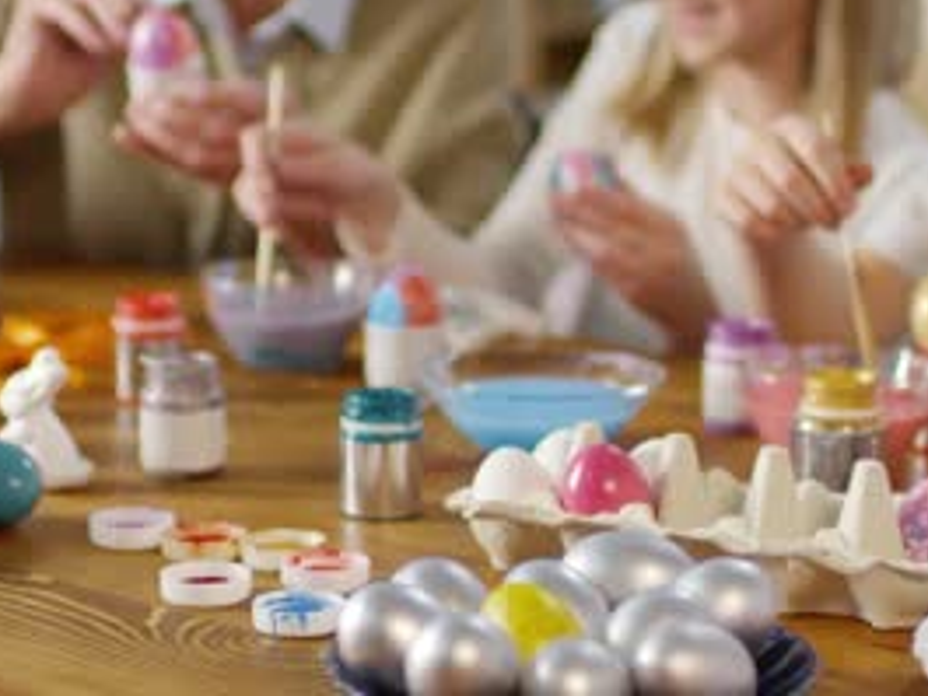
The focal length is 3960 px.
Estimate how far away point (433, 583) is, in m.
1.52
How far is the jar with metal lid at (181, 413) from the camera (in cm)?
190.0
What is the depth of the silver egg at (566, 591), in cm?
151.2
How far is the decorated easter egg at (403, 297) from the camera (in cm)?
207.0
